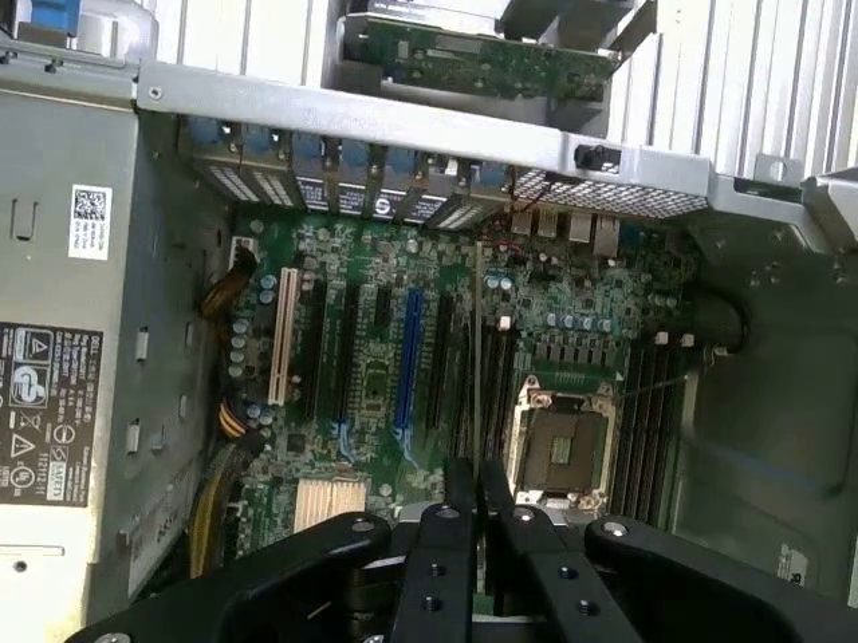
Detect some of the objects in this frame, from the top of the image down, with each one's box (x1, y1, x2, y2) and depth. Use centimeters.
- open metal computer case: [0, 8, 858, 640], 19.0 cm
- green circuit board: [353, 16, 618, 100], 31.5 cm
- green circuit board: [228, 206, 696, 555], 35.3 cm
- yellow black cable bundle: [200, 246, 257, 322], 27.3 cm
- blue expansion slot: [394, 288, 424, 434], 35.2 cm
- yellow black cable bundle: [219, 399, 248, 439], 30.6 cm
- yellow black cable bundle: [189, 434, 264, 577], 26.3 cm

